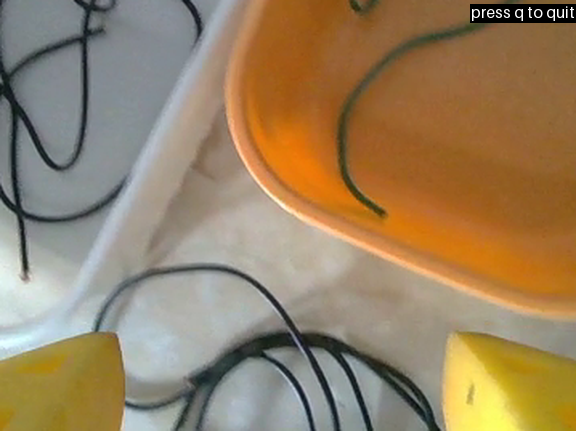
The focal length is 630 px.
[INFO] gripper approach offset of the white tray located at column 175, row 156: 6.1 inches
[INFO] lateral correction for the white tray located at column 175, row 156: 1.6 inches left
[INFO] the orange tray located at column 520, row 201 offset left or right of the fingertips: 3.8 inches right
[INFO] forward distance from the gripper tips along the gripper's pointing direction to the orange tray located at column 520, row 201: 5.8 inches
